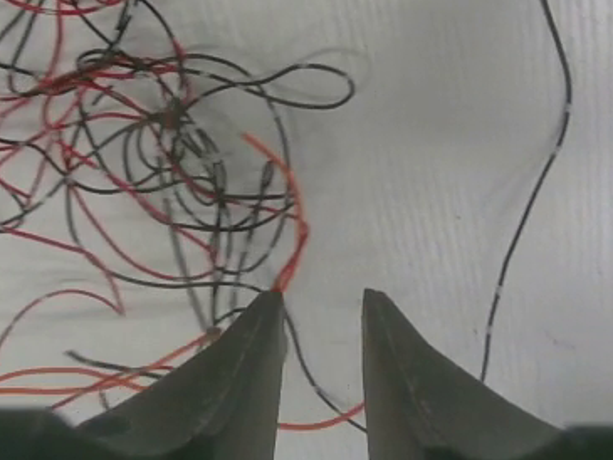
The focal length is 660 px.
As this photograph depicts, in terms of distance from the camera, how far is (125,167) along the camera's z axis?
24.1 cm

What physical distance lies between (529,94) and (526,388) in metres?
0.107

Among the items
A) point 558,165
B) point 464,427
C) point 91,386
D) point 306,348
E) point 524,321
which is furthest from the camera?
point 91,386

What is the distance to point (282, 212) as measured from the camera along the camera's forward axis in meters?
0.232

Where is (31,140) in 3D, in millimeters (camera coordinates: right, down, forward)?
(-103, -34, 247)

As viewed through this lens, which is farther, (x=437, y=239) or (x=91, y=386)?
(x=91, y=386)

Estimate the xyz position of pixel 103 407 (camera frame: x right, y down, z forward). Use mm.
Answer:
(-90, 78, 290)

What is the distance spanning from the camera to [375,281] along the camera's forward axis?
0.769 ft

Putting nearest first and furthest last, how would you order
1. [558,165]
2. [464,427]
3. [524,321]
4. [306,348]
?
[464,427], [558,165], [524,321], [306,348]

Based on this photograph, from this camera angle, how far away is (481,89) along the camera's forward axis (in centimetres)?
20.2

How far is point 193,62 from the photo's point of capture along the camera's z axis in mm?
221

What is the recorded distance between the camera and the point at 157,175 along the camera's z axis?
23.9cm

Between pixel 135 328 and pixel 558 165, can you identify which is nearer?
pixel 558 165

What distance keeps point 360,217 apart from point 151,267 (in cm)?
8.6

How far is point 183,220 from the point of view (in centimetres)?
24.4

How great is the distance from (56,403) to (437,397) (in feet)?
0.831

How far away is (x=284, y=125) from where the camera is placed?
22.1 centimetres

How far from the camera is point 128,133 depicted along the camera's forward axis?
0.236 meters

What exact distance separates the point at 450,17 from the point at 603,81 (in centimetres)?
4.9

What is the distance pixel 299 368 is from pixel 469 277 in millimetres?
77

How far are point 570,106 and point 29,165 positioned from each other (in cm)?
19.4

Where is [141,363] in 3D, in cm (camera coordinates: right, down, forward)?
(-6.9, 5.6, 27.5)

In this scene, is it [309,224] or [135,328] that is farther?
[135,328]
